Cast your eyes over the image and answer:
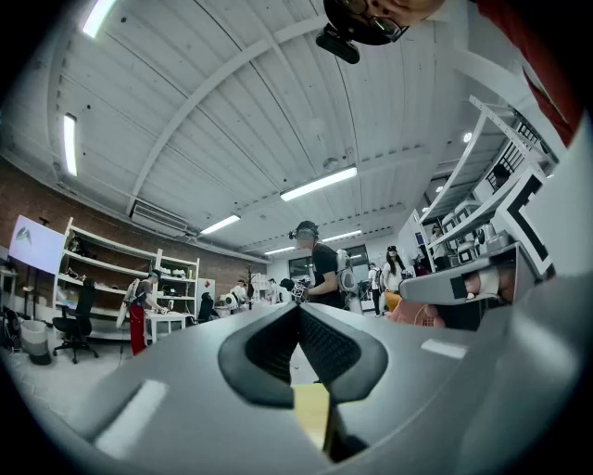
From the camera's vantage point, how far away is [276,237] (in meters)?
4.57

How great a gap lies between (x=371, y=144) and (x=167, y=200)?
3.73 metres

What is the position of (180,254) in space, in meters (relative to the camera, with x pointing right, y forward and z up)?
(-3.031, 3.140, -0.532)

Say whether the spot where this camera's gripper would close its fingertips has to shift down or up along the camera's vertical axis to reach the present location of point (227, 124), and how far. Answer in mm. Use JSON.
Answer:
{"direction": "up", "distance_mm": 1319}

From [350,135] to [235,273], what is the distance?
5.13 metres

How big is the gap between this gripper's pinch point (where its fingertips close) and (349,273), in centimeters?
108.4

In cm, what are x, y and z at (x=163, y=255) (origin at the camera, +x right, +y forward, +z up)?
(-320.1, 270.2, -51.3)

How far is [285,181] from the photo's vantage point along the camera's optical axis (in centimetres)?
229.0

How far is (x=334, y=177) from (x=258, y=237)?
3.34m

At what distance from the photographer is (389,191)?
106.50 inches

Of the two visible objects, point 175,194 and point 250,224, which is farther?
point 250,224

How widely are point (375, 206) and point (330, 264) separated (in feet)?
9.99

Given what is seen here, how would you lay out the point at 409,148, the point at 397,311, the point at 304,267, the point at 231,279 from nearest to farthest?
the point at 397,311 < the point at 409,148 < the point at 231,279 < the point at 304,267

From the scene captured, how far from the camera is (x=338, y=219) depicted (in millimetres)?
3808

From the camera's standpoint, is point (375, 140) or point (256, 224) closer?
point (375, 140)

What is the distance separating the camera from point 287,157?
72.07 inches

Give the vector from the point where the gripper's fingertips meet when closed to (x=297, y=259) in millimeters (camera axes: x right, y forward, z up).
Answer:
(188, 5618, -960)

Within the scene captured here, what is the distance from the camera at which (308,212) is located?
333.2 centimetres

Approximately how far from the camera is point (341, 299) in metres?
1.04

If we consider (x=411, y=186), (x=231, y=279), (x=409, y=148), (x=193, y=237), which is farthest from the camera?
(x=231, y=279)

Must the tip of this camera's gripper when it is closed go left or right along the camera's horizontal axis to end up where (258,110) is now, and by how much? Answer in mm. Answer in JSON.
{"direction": "left", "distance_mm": 384}

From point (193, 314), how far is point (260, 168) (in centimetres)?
339.4

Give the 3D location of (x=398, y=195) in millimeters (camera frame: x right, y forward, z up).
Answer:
(2550, 2837, 957)

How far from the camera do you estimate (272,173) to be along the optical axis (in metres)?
2.10

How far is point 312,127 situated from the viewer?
1221 millimetres

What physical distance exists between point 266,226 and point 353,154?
9.060ft

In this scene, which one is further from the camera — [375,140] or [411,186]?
[411,186]
